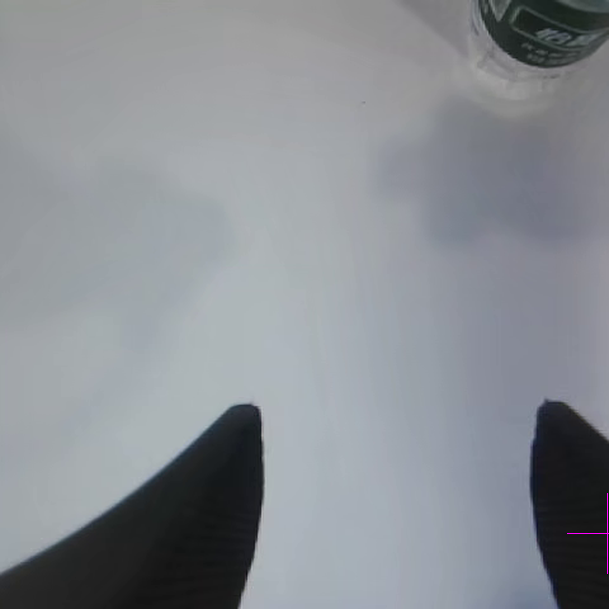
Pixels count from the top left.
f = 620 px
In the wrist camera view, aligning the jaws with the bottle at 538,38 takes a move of 5.1 cm right and 7.4 cm up.
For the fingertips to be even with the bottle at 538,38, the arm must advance 14.0 cm.
